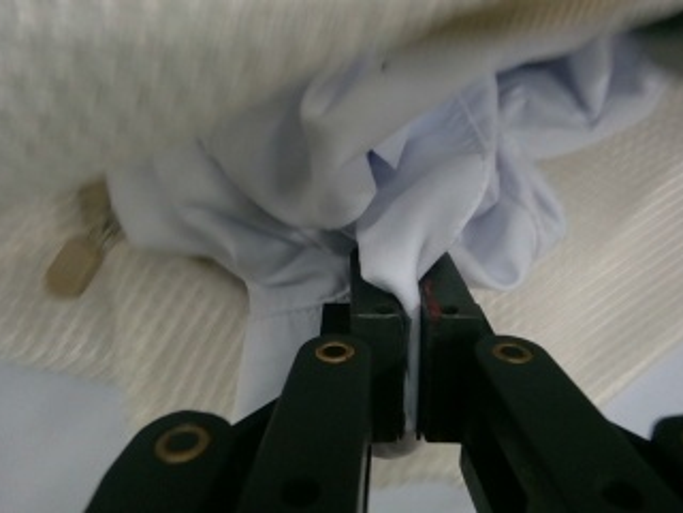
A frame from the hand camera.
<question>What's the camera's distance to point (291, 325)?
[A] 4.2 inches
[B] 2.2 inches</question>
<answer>[A] 4.2 inches</answer>
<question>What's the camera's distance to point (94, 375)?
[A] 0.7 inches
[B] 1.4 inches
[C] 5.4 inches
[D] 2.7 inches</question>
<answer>[C] 5.4 inches</answer>
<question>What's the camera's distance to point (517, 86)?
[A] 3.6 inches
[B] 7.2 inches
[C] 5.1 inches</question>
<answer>[C] 5.1 inches</answer>
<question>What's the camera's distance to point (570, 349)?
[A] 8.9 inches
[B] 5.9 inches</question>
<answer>[B] 5.9 inches</answer>
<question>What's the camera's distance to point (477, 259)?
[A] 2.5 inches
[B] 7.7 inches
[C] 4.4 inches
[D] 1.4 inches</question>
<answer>[C] 4.4 inches</answer>
